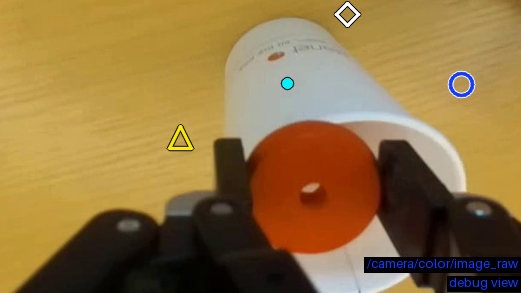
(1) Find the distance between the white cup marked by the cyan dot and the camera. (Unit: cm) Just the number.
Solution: 21.5
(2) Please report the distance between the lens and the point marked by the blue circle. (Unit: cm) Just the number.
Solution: 33.6
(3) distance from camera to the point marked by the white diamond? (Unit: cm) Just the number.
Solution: 30.1
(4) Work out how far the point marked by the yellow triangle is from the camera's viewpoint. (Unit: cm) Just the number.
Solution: 32.8
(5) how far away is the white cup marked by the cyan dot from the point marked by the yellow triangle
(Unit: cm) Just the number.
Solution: 12.6
